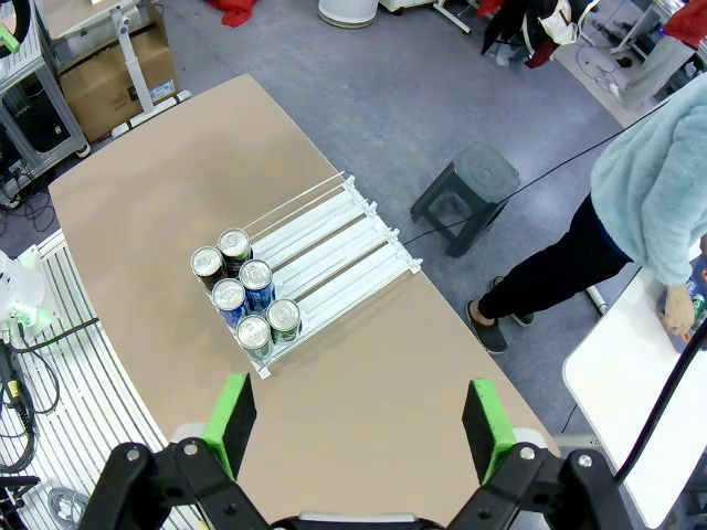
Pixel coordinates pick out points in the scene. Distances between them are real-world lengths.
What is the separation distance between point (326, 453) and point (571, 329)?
1687 millimetres

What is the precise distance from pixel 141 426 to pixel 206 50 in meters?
2.229

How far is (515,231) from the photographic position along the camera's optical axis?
1978 millimetres

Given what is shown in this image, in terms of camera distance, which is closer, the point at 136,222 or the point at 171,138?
the point at 136,222

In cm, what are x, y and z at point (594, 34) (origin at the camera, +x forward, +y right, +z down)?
(304.7, 252.5, -249.6)

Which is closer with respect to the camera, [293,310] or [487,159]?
[293,310]

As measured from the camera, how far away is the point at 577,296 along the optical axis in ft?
6.305

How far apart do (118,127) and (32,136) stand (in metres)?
0.498

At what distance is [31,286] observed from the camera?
2.396 ft

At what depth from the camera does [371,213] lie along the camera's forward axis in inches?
32.65

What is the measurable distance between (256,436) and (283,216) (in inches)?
17.12

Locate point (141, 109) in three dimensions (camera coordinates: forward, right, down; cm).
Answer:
(180.6, -113.3, -88.5)

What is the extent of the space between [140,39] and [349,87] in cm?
120.2

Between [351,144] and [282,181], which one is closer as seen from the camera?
[282,181]

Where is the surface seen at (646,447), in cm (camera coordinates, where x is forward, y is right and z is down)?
(75.4, 76.0, 44.8)

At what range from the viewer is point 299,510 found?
2.019ft

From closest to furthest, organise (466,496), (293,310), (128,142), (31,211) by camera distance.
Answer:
(293,310) → (466,496) → (128,142) → (31,211)

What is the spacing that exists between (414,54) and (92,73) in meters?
1.940

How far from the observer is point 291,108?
199.9 centimetres

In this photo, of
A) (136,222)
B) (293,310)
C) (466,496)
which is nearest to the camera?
(293,310)

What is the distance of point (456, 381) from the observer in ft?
2.420

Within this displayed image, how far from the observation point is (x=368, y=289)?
30.32 inches

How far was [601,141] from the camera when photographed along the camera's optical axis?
2.402 meters
